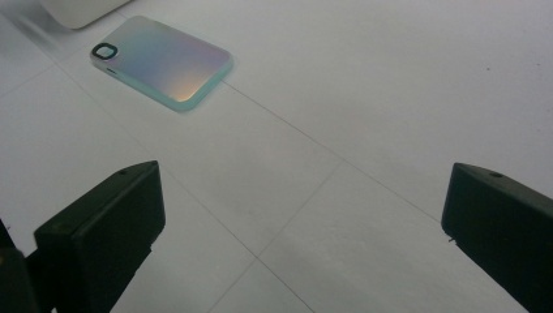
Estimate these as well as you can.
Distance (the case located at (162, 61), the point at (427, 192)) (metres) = 0.25
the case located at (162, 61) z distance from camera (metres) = 0.27
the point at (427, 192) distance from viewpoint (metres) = 0.19
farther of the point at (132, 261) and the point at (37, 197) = point at (37, 197)
